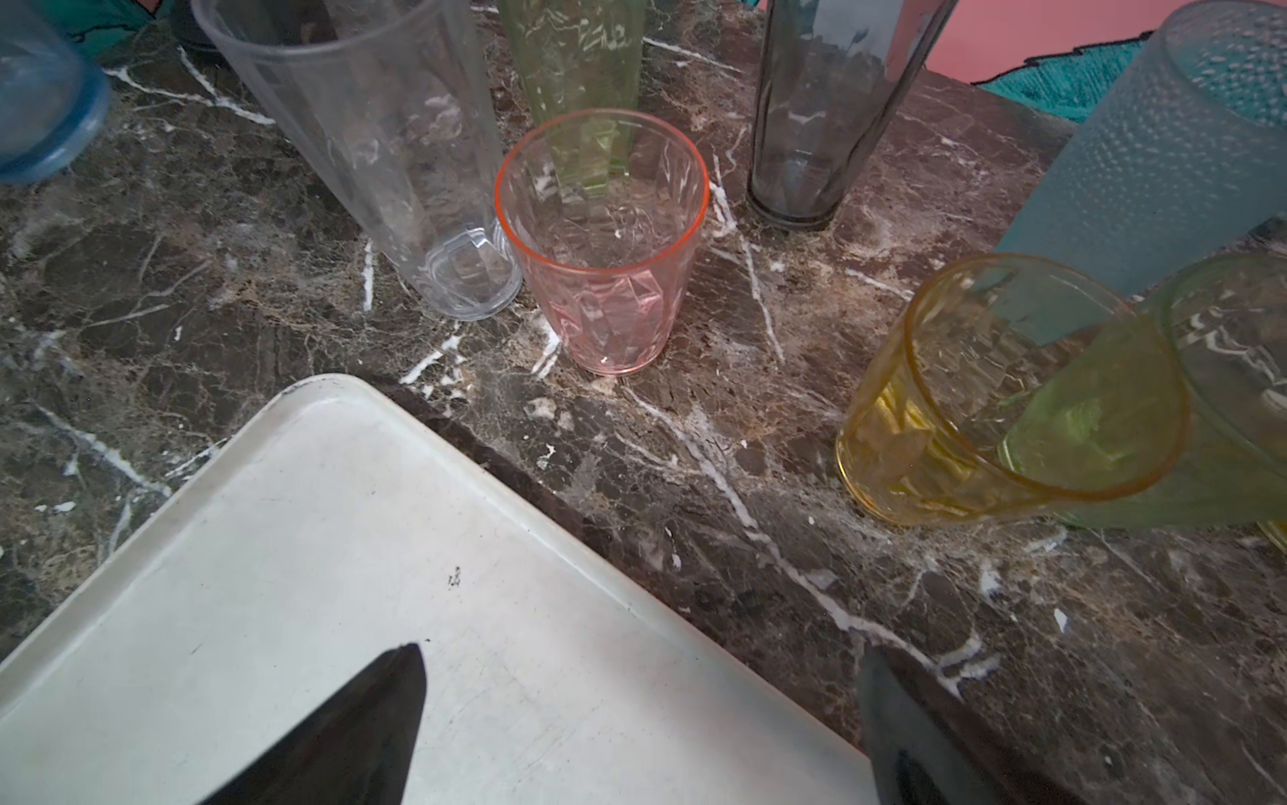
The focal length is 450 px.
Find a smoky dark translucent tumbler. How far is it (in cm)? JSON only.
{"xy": [846, 51], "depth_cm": 19.9}
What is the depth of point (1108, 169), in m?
0.192
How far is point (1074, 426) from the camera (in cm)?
16.7
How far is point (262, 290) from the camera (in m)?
0.274
